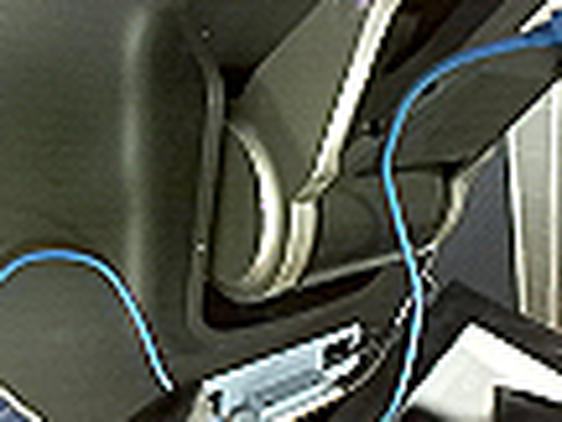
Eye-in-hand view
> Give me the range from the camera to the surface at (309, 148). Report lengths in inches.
The surface at (309, 148) sits about 9.3 inches away.
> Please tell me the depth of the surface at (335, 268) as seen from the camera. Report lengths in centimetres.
It's about 30.1 centimetres away.
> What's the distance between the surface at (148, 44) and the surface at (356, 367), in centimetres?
It comes to 37.9 centimetres.
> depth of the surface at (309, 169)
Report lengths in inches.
I'd estimate 9.3 inches.
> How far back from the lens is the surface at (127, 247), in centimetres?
The depth is 29.1 centimetres.
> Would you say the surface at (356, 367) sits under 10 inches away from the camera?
no
